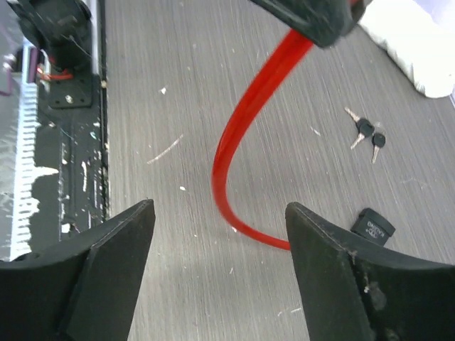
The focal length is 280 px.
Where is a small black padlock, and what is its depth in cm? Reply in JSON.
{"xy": [372, 226], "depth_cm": 45.0}
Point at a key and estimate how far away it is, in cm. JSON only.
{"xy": [365, 129], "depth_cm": 53.0}
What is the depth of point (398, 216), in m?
0.491
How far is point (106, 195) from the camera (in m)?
0.442
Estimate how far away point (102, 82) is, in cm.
51.0
